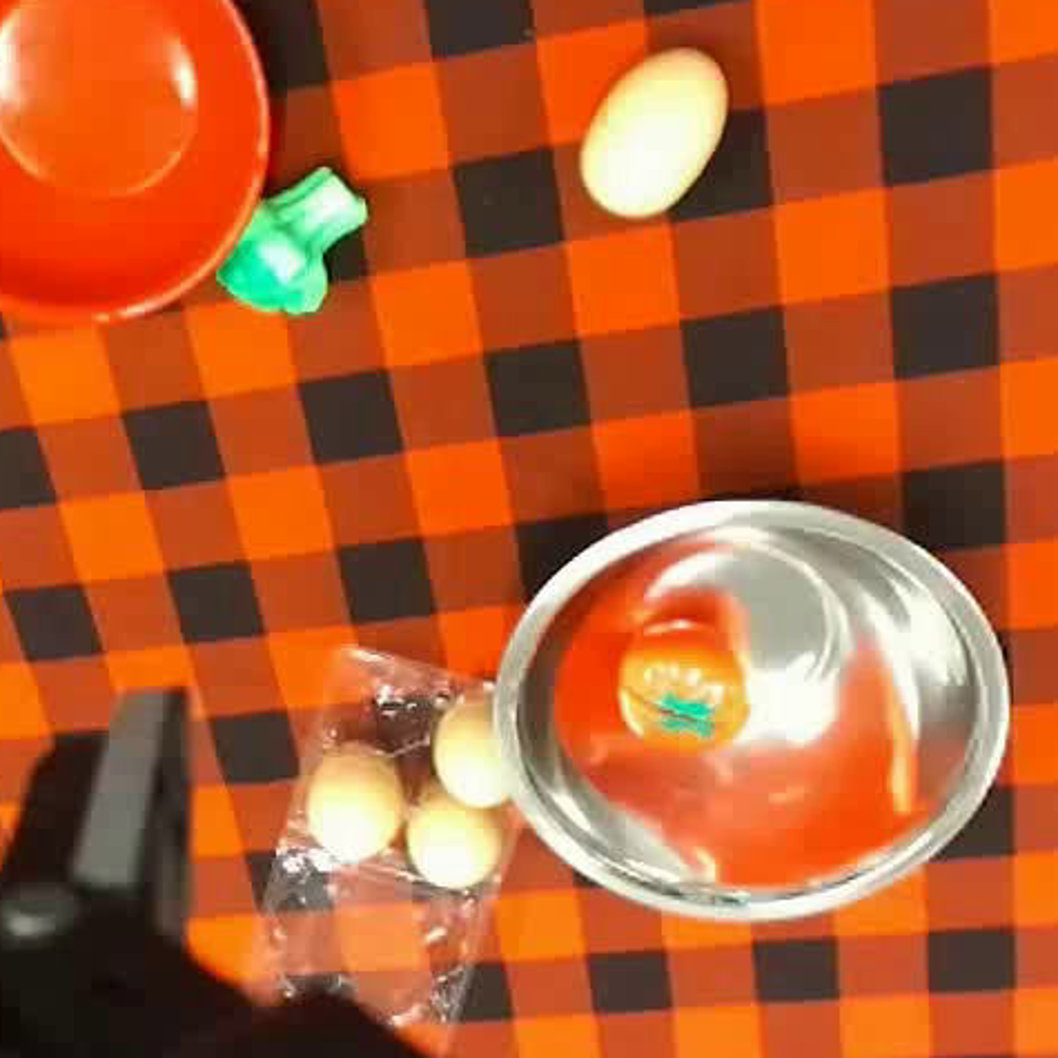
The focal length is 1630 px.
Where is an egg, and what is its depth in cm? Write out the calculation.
Location: (664, 108)
Edges: (615, 212), (695, 50)
Apparent size = √((695 - 615)² + (212 - 50)²) = 181 px
True size ≈ 6.3 cm
Depth = focal length × true size / apparent size = 1630 × 6.3 / 181 = 56.7 cm
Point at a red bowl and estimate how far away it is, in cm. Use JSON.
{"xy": [61, 119], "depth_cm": 66.2}
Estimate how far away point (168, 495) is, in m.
0.738
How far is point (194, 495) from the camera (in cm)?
73.5
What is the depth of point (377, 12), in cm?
62.6
